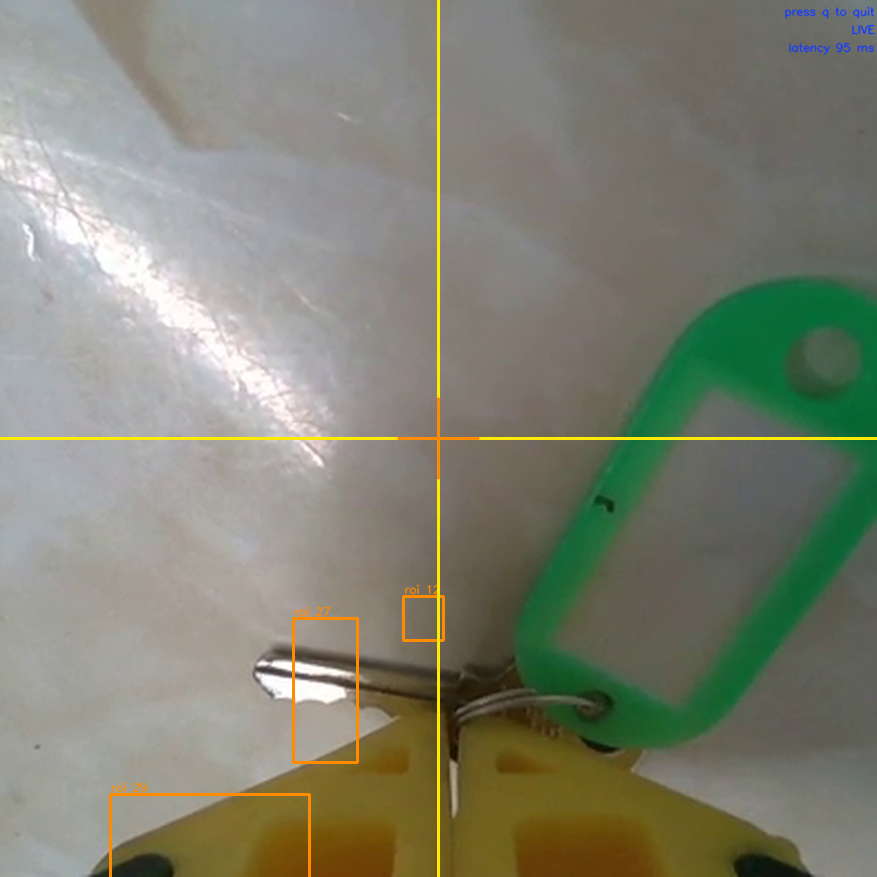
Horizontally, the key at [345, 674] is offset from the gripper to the left.
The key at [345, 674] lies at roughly 10 cm from the camera.
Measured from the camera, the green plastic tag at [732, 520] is 8 cm away.
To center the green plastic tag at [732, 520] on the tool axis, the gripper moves 2 cm to the right and 3 cm up.
